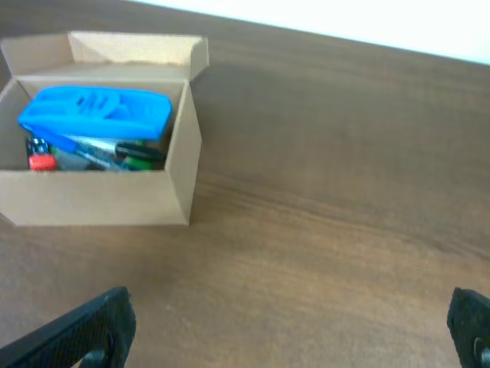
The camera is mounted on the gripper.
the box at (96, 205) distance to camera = 33.9 cm
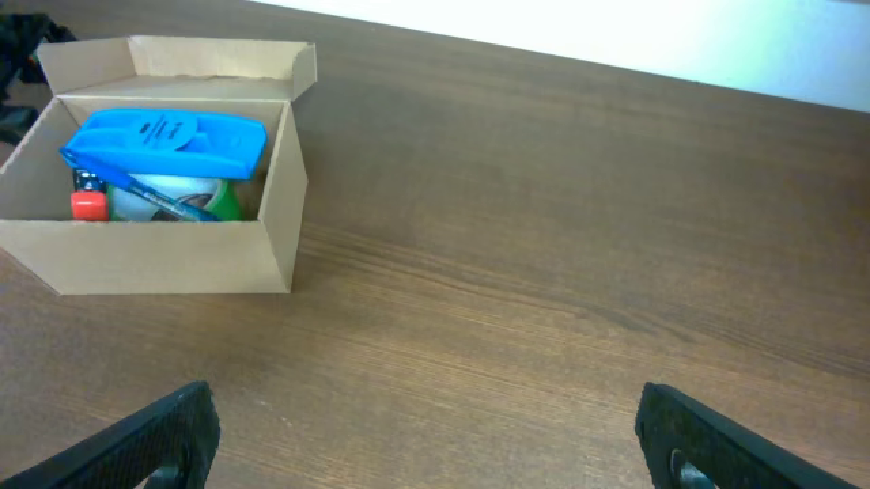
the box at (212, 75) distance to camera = 48.5 cm
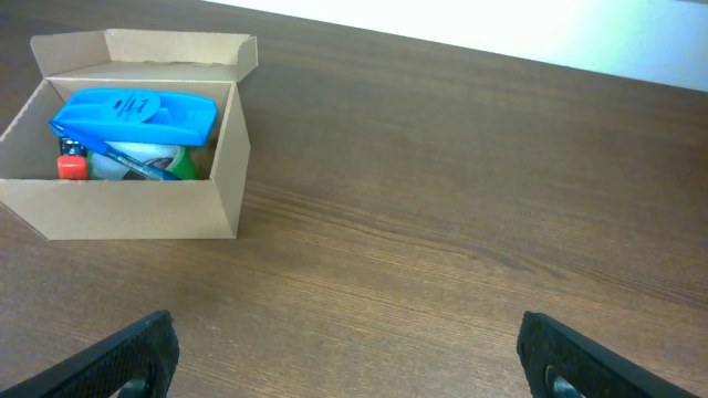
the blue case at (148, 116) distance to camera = 33.6 cm
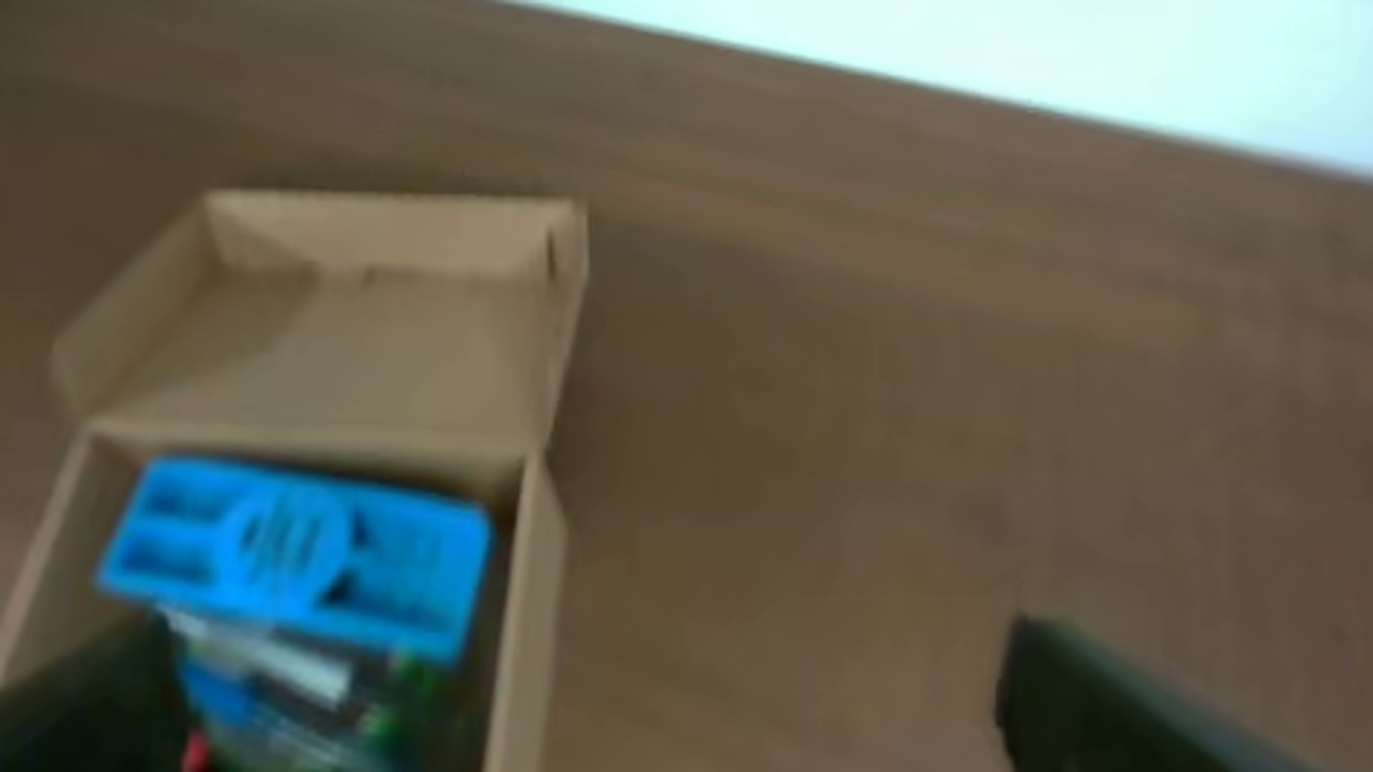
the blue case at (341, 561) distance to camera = 34.5 cm
